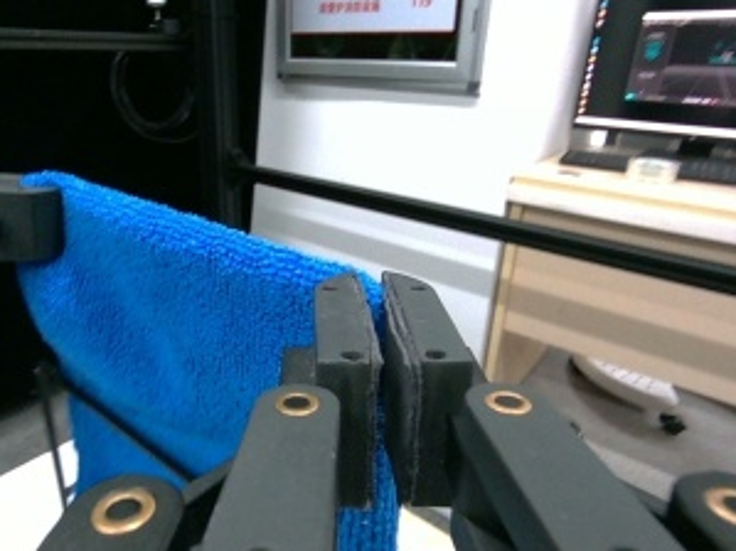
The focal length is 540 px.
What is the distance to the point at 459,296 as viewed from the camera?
1.48 meters

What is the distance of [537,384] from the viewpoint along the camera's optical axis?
70.73 inches

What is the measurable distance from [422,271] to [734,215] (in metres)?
0.71

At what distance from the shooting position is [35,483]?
0.47 metres

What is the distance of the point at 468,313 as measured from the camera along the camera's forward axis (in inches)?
57.91

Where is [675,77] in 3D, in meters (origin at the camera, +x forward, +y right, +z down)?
(1.419, 0.770, -0.499)

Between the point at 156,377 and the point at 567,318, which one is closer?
the point at 156,377

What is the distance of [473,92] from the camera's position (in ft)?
4.19

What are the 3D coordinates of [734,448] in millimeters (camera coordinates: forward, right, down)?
(1556, 1010, 482)

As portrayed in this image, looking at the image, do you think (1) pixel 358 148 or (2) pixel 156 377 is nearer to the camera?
(2) pixel 156 377

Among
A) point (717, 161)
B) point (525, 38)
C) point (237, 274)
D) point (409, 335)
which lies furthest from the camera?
point (717, 161)

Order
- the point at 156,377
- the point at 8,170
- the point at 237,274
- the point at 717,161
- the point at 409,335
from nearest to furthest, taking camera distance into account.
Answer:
1. the point at 409,335
2. the point at 237,274
3. the point at 156,377
4. the point at 8,170
5. the point at 717,161

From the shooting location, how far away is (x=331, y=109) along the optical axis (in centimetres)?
151.8

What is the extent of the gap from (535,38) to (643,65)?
0.35 meters

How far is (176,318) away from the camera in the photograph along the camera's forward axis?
156 millimetres

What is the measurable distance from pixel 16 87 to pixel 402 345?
1.33 m

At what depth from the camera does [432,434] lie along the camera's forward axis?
0.08 metres

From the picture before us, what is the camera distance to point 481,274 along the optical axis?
4.659 feet

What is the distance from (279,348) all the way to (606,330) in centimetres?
132.8

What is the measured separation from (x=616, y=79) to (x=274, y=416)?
166.9cm

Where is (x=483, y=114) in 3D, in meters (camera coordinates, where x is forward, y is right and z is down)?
(1.285, 0.267, -0.377)

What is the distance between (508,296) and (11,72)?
128.1 centimetres

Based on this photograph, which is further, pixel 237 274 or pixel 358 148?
pixel 358 148
